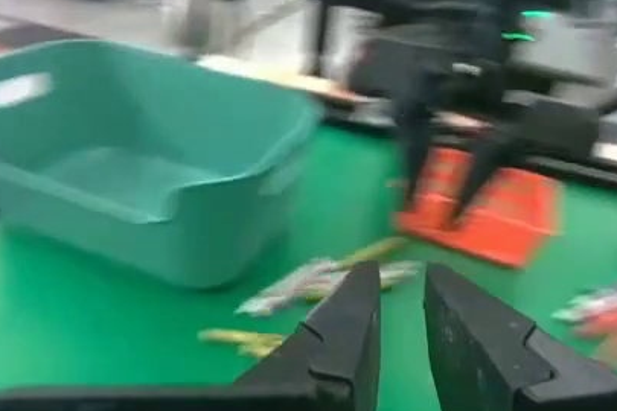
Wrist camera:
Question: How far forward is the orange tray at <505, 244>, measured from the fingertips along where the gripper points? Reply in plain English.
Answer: The fingertips would draw even with the orange tray after a forward move of 33.4 centimeters.

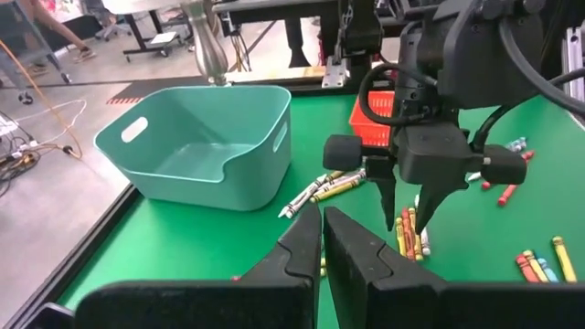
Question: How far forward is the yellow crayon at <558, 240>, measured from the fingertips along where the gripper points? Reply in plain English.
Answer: The fingertips would draw even with the yellow crayon at <558, 240> after a forward move of 18.0 centimeters.

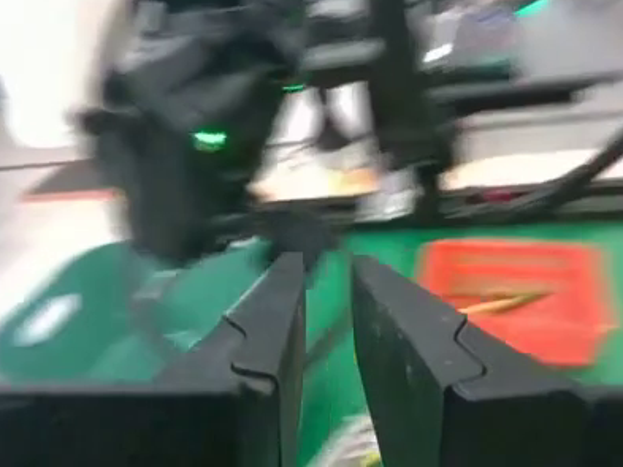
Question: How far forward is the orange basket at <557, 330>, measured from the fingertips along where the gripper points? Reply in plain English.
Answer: The fingertips would draw even with the orange basket after a forward move of 26.1 centimeters.

